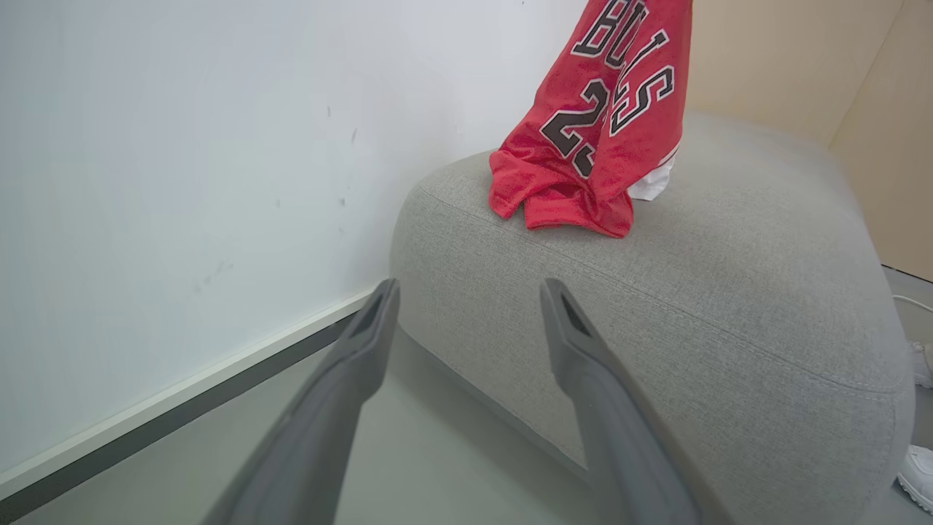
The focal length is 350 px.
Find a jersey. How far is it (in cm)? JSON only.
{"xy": [598, 132], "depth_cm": 33.5}
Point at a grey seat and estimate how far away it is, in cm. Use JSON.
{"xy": [733, 297], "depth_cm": 27.2}
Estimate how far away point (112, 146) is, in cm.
31.3
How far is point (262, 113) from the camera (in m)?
0.40
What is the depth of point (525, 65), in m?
0.75
